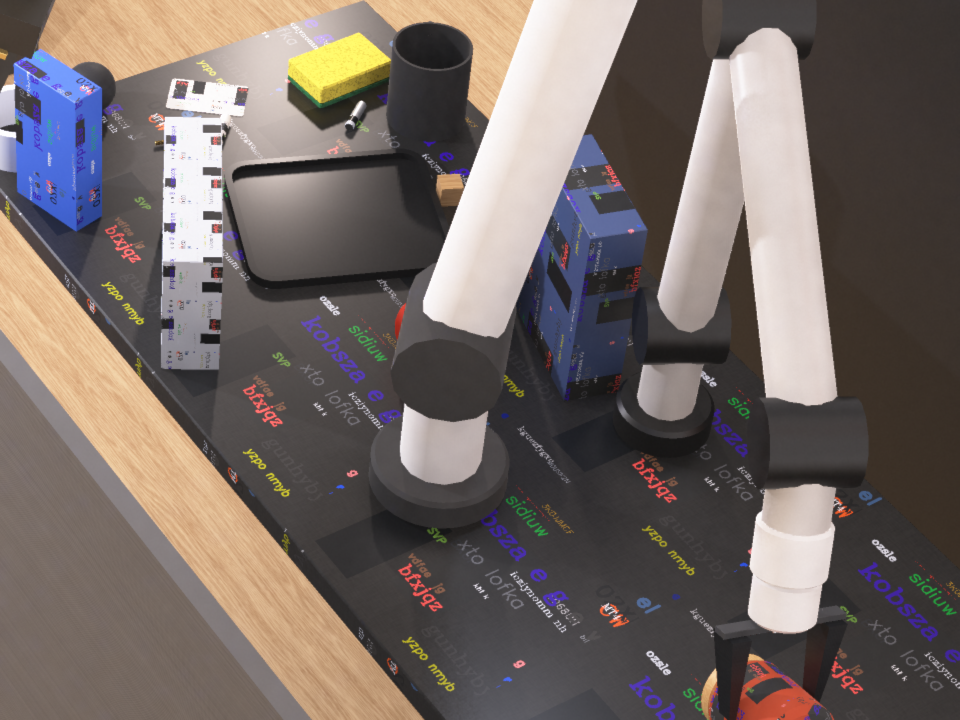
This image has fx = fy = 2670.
> Tell me how far into the scene the sponge at pixel column 339, row 70 sits, measured from the camera.
A. 3.00 meters
B. 7.68 meters
C. 4.80 meters
D. 12.29 meters
A. 3.00 meters
> Tell me the distance between the box at pixel column 585, row 279 and point column 828, row 715.
A. 0.54 meters
B. 0.26 meters
A. 0.54 meters
> How far off is the sponge at pixel column 339, row 70 from the card at pixel column 207, row 97?
A. 0.22 meters
B. 0.15 meters
C. 0.10 meters
D. 0.32 meters
B. 0.15 meters
> Quick one: depth of the card at pixel column 207, row 97?
A. 1.89 meters
B. 7.44 meters
C. 4.71 meters
D. 2.99 meters
D. 2.99 meters
> Point column 802, row 29 and point column 670, row 457: which is further from the camera?
A. point column 802, row 29
B. point column 670, row 457
B. point column 670, row 457
> From the camera, how far is the block at pixel column 449, row 189?
A. 2.87 meters
B. 1.78 meters
C. 4.64 meters
A. 2.87 meters
> Estimate the real-world distance between point column 670, row 457 and the block at pixel column 449, row 189.
A. 0.28 meters
B. 0.43 meters
C. 0.65 meters
B. 0.43 meters
